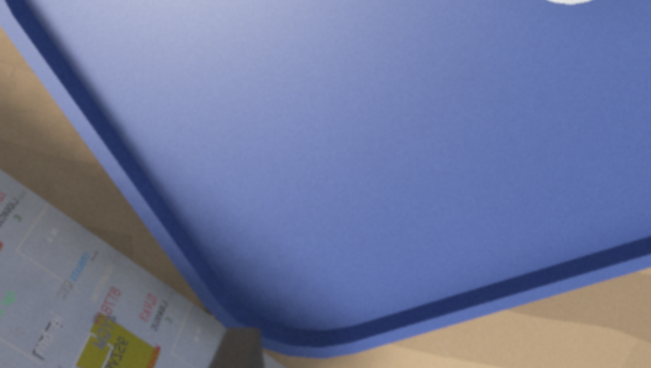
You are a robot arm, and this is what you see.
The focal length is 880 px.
I want to know how far the point at column 122, row 252 is from the point at column 306, row 331. Report lengths in inches.
Answer:
2.5
Along the viewing direction, how far away is the point at column 229, row 118 (inches)?
Answer:
9.8
How far away from the viewer does the point at column 306, row 331 sit (inches)?
Answer:
11.4
The tray near column 476, row 107 is how far from the camera (inches)?
Answer:
9.4
